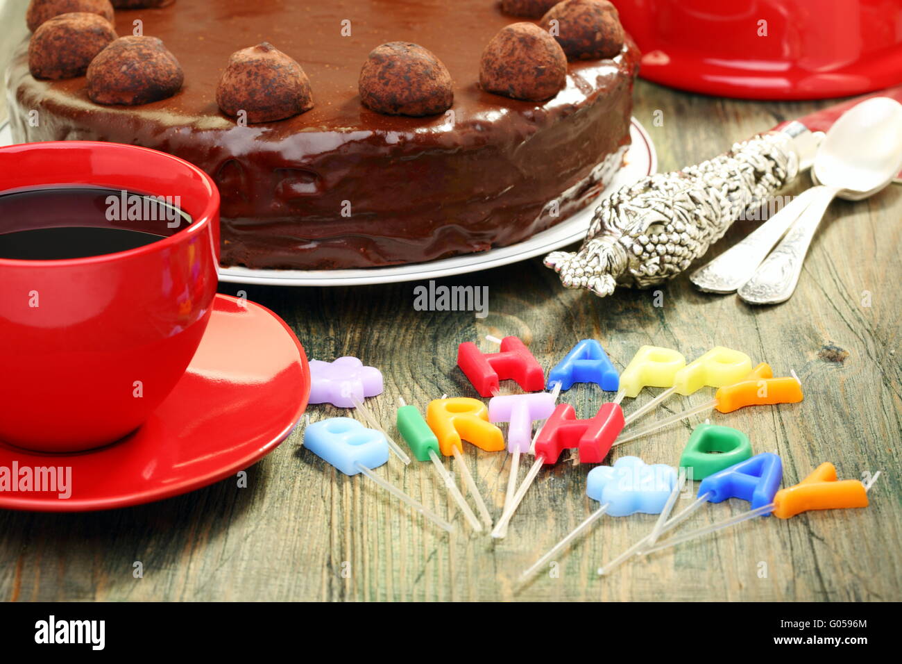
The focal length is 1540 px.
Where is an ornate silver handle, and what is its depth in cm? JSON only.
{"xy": [678, 213], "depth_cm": 50.1}
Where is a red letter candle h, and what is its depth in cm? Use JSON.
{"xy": [580, 433], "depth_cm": 42.9}
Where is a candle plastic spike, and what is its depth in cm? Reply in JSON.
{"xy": [712, 528], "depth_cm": 40.3}
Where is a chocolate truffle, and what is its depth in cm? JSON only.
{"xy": [264, 85], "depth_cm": 47.3}
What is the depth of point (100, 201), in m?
0.41
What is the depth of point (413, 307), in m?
0.50
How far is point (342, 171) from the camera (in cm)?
47.7
